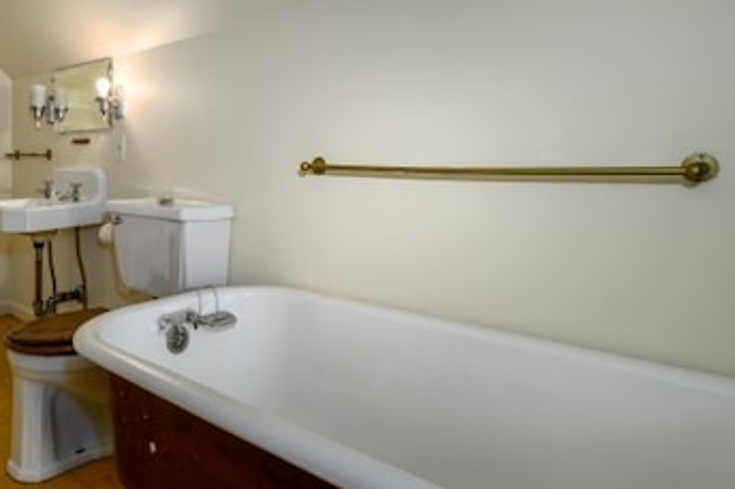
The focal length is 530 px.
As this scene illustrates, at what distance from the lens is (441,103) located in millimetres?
1556

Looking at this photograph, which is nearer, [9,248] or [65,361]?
[65,361]

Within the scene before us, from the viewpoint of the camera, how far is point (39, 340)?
1567 millimetres

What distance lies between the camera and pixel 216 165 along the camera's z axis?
6.68 feet

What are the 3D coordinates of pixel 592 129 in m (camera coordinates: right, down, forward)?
(0.51, -0.29, 1.38)

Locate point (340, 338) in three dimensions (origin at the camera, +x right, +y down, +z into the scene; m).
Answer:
(-0.10, 0.27, 1.68)

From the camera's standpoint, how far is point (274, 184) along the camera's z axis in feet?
6.22

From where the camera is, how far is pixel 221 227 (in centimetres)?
196

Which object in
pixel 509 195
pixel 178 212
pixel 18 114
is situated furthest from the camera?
pixel 18 114

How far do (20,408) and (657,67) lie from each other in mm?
2001

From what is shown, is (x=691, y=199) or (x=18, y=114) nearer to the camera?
(x=691, y=199)

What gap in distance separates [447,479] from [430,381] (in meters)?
0.24

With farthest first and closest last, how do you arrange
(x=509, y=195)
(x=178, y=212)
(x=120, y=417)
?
(x=178, y=212) → (x=509, y=195) → (x=120, y=417)

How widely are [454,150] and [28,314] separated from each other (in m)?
2.78

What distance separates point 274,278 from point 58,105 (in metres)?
1.56

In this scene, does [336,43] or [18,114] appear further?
[18,114]

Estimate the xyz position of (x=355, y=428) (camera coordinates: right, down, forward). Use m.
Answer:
(-0.06, 0.53, 1.67)

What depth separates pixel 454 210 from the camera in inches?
62.3

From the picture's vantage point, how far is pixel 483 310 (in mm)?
1583

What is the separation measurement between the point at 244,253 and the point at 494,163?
0.98 metres

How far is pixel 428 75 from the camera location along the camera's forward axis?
1559 mm

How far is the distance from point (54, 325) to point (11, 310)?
1.75 metres

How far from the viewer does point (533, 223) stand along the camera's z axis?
58.3 inches
